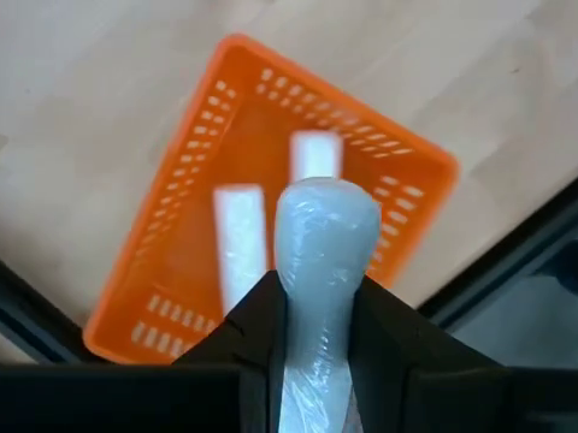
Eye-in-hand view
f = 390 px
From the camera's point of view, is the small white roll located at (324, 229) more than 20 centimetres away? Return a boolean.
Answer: False
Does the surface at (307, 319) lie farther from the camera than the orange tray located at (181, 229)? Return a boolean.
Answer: False
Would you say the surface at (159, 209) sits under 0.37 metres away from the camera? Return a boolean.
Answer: True
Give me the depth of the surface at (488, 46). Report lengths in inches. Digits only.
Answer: 8.9
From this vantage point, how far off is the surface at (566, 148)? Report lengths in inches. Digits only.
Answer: 10.0
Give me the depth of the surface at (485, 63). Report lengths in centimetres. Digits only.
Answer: 22.8
